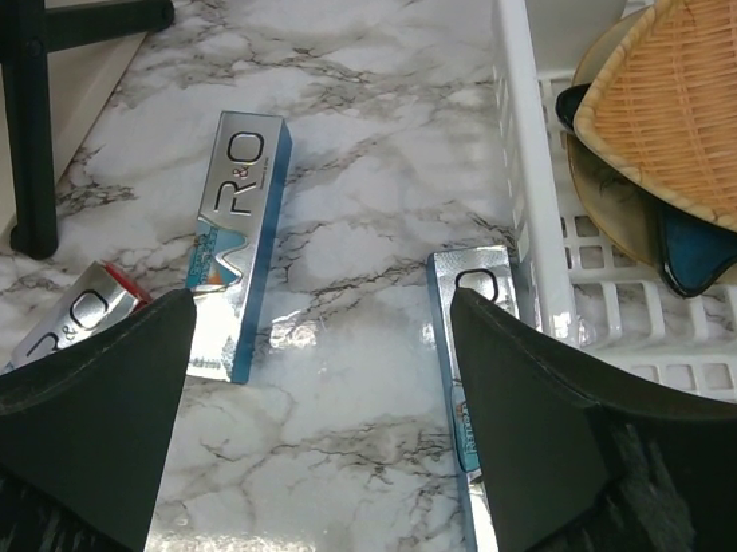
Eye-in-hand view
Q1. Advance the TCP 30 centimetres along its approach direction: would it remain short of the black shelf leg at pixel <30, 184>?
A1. No.

